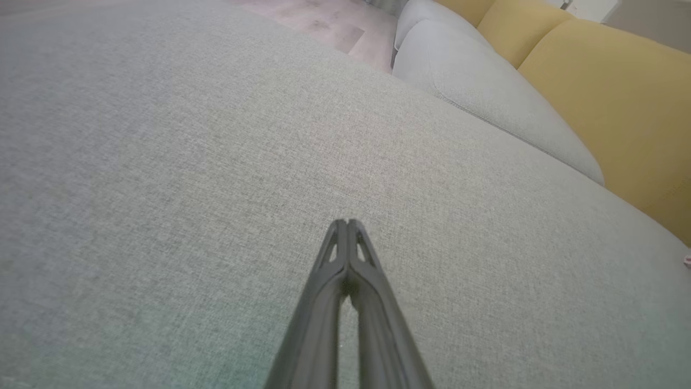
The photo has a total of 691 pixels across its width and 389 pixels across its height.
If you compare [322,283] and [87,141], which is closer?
[322,283]

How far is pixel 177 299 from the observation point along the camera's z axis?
0.383ft

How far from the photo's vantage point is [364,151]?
21.7cm

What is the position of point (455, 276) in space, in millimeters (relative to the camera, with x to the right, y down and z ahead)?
(72, 46, 172)

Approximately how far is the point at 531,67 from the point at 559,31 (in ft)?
0.59

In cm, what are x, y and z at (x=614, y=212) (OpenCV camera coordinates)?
(37.1, 0.8, 34.6)

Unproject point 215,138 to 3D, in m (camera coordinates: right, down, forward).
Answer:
(-0.086, -0.045, 0.172)

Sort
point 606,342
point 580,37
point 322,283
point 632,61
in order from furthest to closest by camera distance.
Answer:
point 580,37
point 632,61
point 606,342
point 322,283

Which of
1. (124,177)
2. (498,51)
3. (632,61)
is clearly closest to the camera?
(124,177)

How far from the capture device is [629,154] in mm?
663

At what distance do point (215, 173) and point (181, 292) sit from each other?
7.1cm

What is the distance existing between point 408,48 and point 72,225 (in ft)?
4.14

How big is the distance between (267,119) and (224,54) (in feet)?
0.34

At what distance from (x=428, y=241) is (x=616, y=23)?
1.94 meters

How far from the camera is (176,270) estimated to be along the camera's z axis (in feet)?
0.40

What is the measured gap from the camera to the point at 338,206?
0.567ft

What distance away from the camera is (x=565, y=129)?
0.72 metres

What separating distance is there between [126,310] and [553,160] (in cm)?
51.1

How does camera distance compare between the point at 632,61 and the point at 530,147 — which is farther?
the point at 632,61

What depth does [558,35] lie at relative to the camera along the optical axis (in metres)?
1.17

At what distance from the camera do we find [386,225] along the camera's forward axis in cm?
17.8

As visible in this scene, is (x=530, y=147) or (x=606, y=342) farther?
(x=530, y=147)

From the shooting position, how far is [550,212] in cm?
26.4
